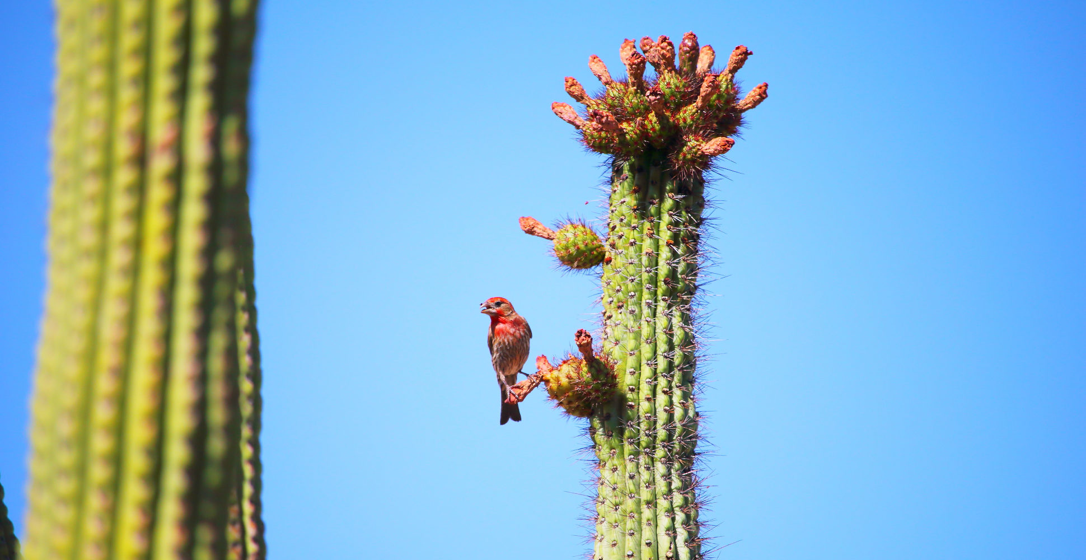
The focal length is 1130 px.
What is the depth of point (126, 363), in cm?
60.7
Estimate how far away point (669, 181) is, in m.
1.239
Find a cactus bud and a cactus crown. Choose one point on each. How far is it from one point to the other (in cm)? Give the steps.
Cactus bud: pixel (581, 379), depth: about 119.3 cm
Cactus crown: pixel (664, 103), depth: about 122.5 cm
Offset across the image: about 30.9 cm
Depth offset = 122.5 - 119.3 = 3.2 cm
Straight-line distance = sqrt(offset across the image^2 + depth offset^2) = sqrt(30.9^2 + 3.2^2) = 31.1 cm
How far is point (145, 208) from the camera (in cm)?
60.9
